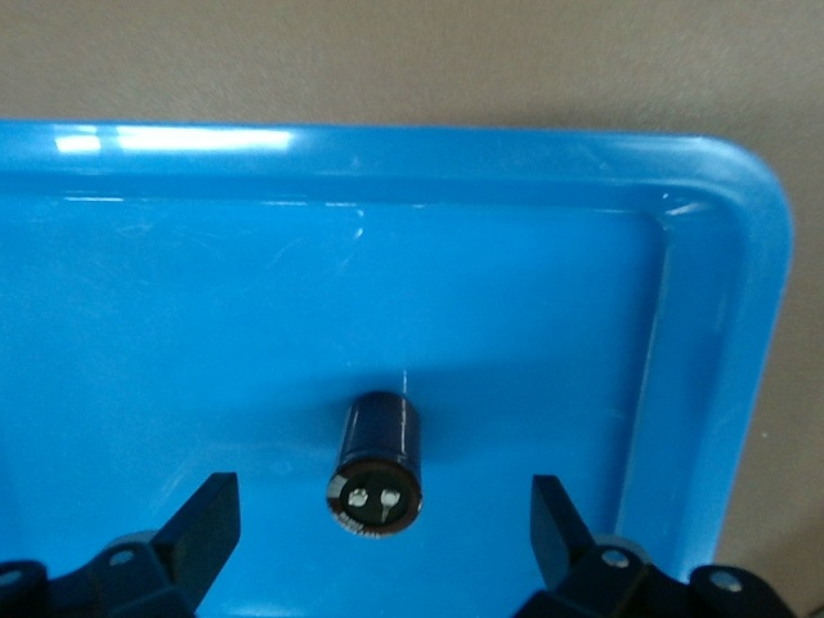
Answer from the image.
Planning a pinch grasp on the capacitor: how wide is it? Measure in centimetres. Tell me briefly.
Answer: 2.6 cm wide.
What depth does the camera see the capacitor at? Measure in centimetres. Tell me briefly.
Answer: Looks like 14.8 cm.
